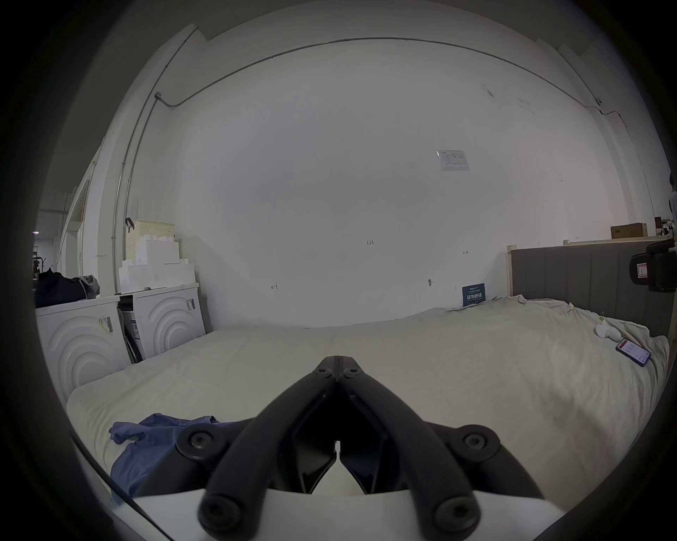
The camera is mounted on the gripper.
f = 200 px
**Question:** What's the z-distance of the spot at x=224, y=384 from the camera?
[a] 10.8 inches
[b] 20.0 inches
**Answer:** [b] 20.0 inches

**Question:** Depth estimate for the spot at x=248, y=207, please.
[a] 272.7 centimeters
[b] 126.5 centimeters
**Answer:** [b] 126.5 centimeters

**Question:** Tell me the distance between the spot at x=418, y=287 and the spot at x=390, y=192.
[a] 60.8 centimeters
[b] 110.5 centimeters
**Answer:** [a] 60.8 centimeters

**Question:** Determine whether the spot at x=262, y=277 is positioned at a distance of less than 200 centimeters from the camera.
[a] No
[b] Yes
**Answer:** [b] Yes

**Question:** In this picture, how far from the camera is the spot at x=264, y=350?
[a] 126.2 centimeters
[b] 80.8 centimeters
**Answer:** [b] 80.8 centimeters

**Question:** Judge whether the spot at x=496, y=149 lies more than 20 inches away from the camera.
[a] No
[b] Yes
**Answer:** [b] Yes

